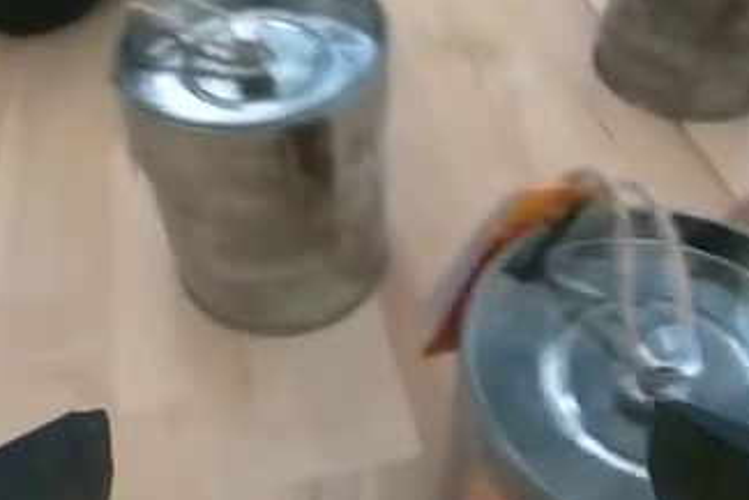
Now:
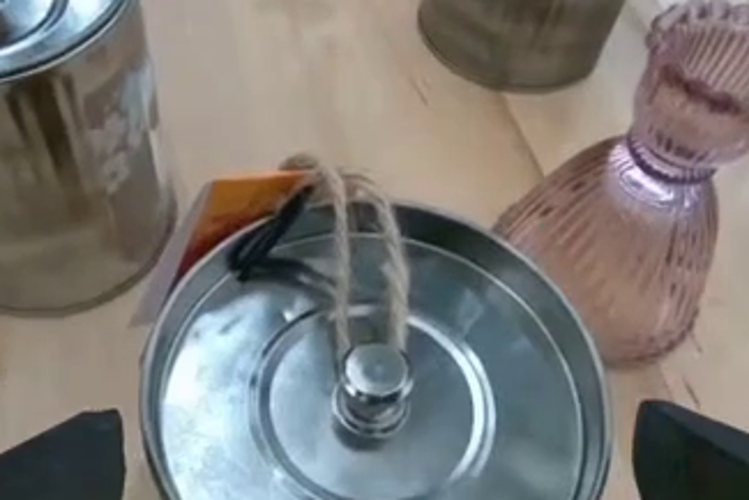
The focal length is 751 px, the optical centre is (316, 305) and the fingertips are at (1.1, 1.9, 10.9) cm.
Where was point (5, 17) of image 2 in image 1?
[276, 73]
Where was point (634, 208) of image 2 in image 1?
out of view
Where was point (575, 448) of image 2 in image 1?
out of view
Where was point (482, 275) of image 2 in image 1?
[744, 275]
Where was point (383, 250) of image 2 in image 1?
[661, 250]
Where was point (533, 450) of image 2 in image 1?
out of view
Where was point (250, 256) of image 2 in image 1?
[530, 260]
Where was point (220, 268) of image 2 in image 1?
[503, 268]
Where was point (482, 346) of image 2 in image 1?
[748, 338]
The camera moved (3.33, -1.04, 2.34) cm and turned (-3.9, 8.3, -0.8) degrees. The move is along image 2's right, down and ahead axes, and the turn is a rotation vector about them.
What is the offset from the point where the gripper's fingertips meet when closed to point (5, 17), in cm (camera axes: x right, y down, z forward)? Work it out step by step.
Same point in image 1: (276, 73)
Lens distortion: small
Without the rotation = (276, 73) rotated by (3.9, -8.3, 0.8) degrees = (167, 9)
Disparity in x = 167 - 5 = 162 px
Pixels from centre = 167 - 316 = -149 px
Depth = (focal length * move right - pixels from centre * move ahead) / disparity = (751 * 3.33 - (-149) * 2.34) / 162 = (2500.83 - (-348.66)) / 162 = 2849.49 / 162 = 17.6 cm
Right of the camera = (x - centre x) * depth / focal length = (5 - 316) * 17.6 / 751 = -7.3 cm
Down from the camera = (y - centre y) * depth / focal length = (17 - 305) * 17.6 / 751 = -6.7 cm
Offset = (right, down, depth) - fingertips = (-7.3, -6.7, 17.6) - (1.1, 1.9, 10.9) = (-8.4, -8.6, 6.7) cm
Between the fingers? no
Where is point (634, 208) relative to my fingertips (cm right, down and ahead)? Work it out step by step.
Same point in image 1: out of view, so can't triangulate
Depth ≈ 20.2 cm
Right of the camera = (x - centre x) * depth / focal length = (634 - 316) * 20.2 / 751 = 8.6 cm
Down from the camera = (y - centre y) * depth / focal length = (208 - 305) * 20.2 / 751 = -2.6 cm
Offset = (right, down, depth) - fingertips = (8.6, -2.6, 20.2) - (1.1, 1.9, 10.9) = (7.5, -4.5, 9.3) cm
Between the fingers? no
